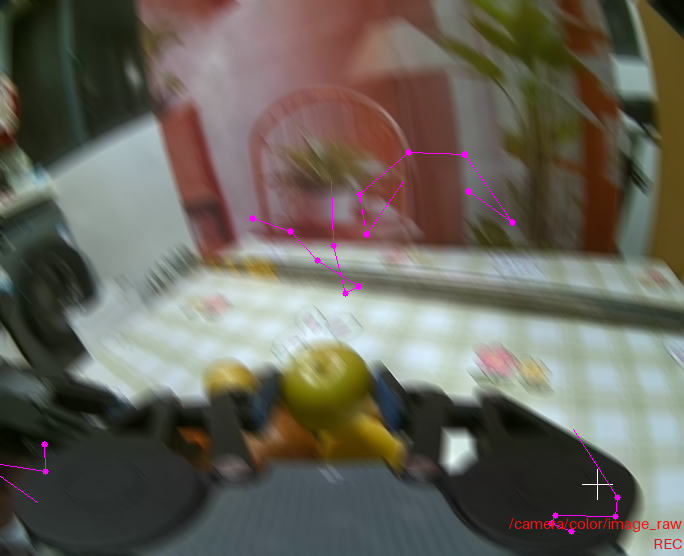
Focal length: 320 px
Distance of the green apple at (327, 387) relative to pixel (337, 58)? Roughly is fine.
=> About 722 mm.
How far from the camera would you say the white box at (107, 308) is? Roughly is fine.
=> That's 1068 mm.
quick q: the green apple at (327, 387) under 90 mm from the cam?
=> No
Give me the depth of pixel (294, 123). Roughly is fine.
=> Somewhere near 693 mm.
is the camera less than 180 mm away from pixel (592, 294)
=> No
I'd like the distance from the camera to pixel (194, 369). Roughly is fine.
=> Maybe 374 mm.
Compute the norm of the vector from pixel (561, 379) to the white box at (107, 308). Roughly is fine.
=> Straight line: 1395 mm.
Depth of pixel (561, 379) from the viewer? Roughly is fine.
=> It's roughly 240 mm from the lens.
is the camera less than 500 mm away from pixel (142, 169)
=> No
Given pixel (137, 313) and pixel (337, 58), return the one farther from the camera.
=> Pixel (137, 313) is the farther one.
